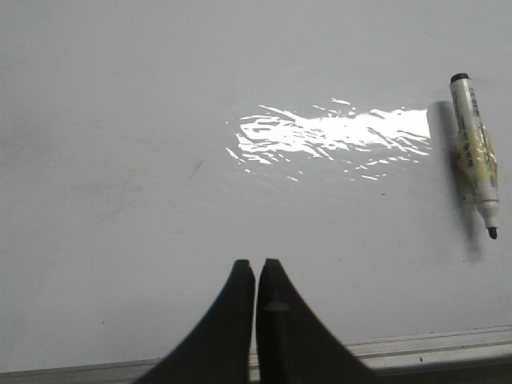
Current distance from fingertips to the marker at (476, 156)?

0.232 metres

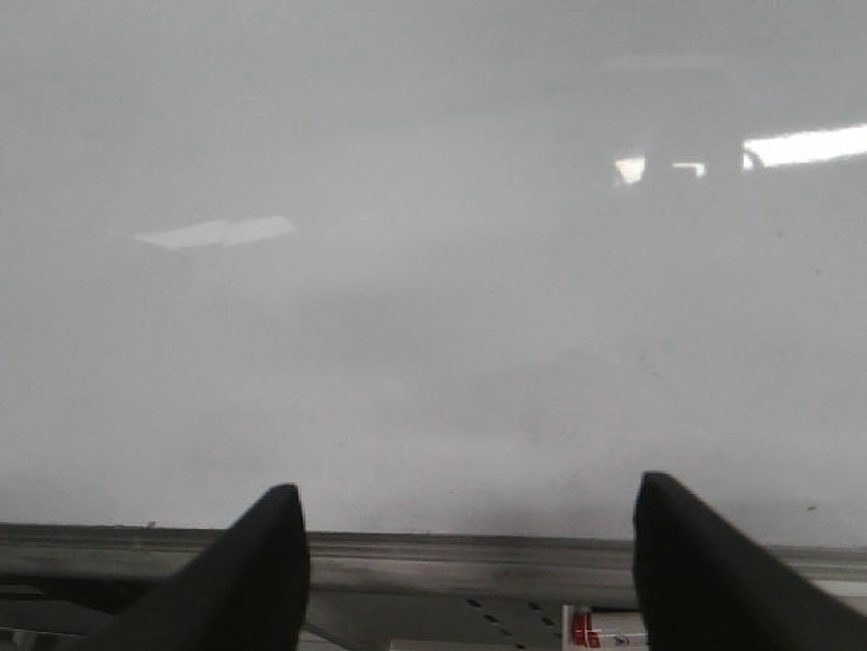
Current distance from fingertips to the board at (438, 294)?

0.092 metres

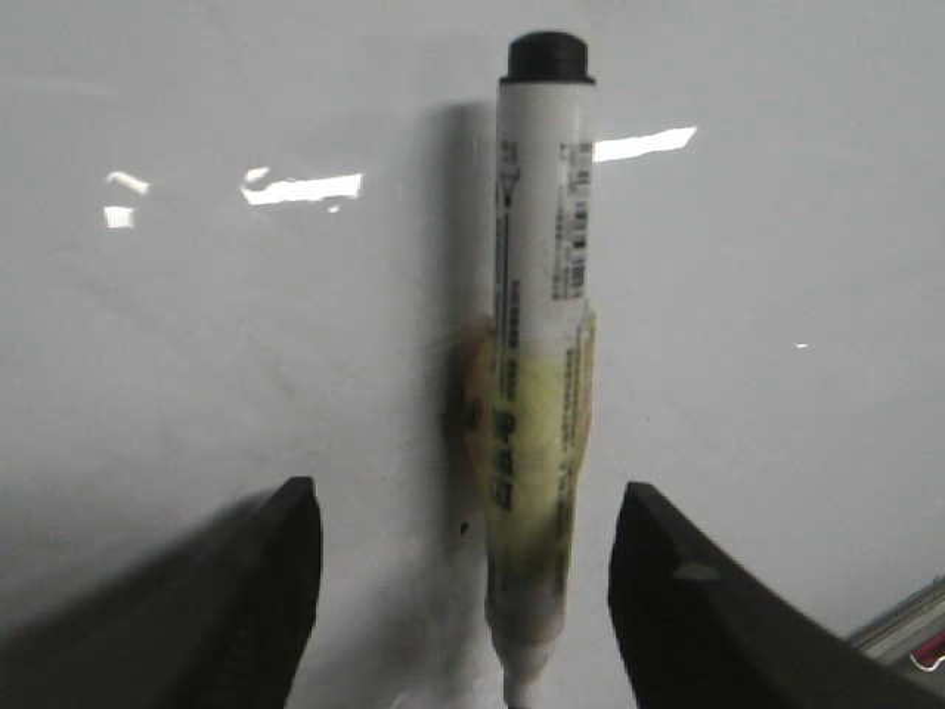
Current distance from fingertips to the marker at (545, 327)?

0.035 metres

